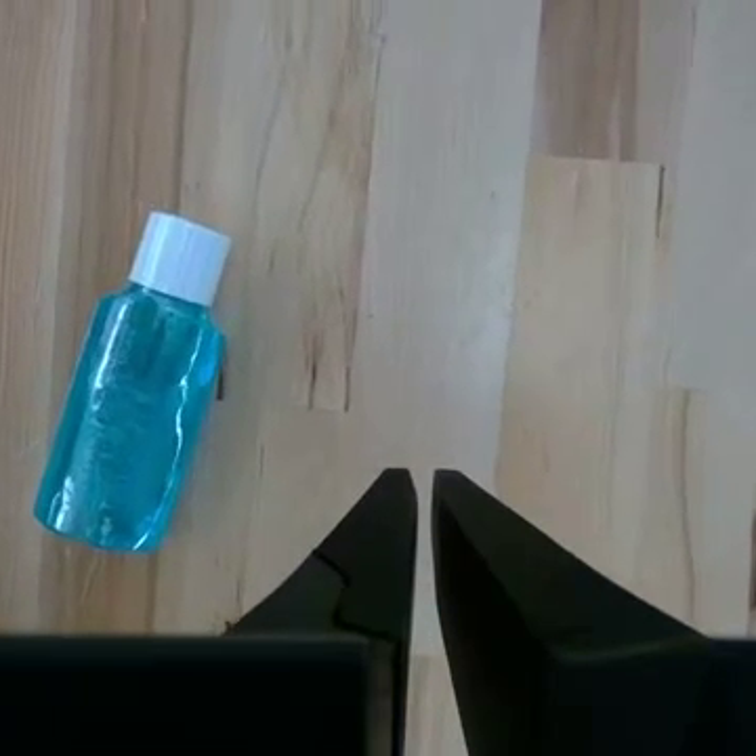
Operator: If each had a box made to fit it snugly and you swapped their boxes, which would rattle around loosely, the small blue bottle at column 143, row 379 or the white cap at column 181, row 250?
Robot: The white cap
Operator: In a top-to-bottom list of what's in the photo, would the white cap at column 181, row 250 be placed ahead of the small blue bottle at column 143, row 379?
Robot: Yes
